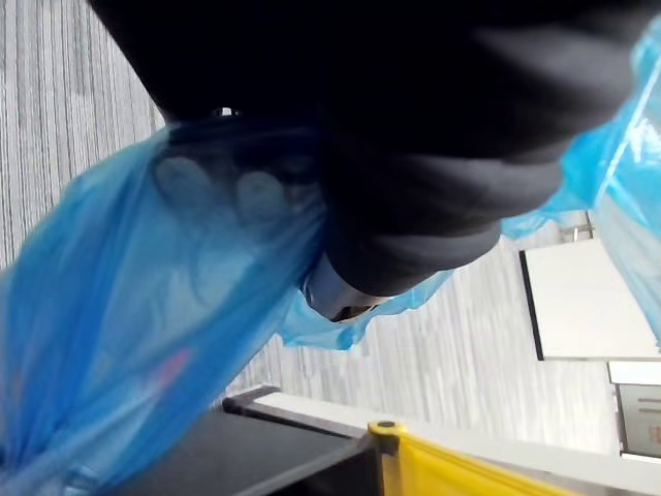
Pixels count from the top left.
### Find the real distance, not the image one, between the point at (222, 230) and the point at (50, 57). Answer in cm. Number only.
75.1

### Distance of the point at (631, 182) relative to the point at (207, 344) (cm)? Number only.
15.8

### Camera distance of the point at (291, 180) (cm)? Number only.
8.9

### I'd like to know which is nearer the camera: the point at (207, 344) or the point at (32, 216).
point at (207, 344)

